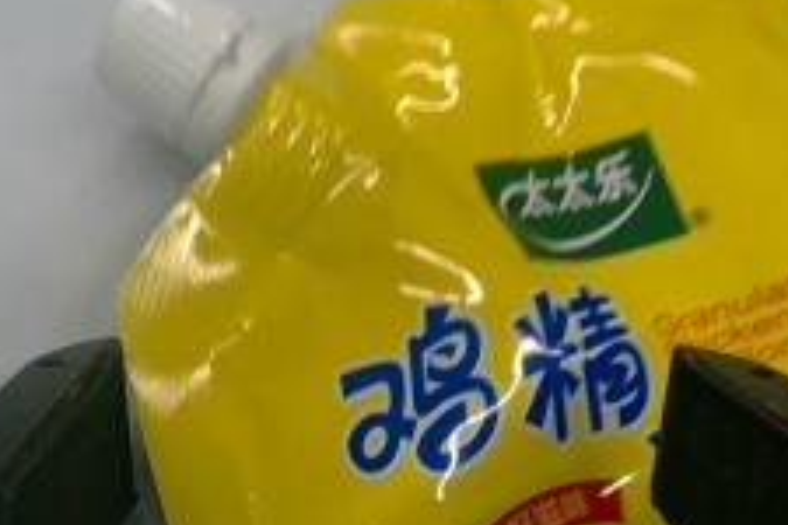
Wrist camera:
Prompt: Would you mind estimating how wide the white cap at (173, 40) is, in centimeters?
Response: Approx. 2.3 centimeters

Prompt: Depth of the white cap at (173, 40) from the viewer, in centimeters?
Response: Approx. 10.5 centimeters

